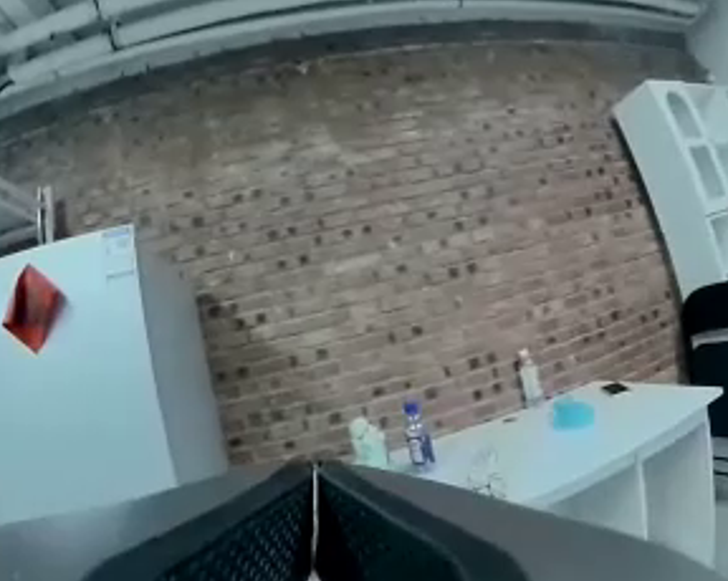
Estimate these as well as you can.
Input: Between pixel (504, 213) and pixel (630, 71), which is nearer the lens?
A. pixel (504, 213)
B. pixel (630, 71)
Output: A.
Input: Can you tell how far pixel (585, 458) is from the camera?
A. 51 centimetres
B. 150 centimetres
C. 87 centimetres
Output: C.
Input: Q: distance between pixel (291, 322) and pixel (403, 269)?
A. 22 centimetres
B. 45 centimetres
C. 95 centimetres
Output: B.
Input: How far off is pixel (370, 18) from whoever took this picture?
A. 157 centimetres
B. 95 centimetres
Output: A.
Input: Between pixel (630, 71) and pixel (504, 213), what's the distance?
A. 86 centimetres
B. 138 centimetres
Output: B.
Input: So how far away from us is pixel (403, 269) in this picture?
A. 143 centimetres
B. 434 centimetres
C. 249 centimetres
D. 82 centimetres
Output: A.
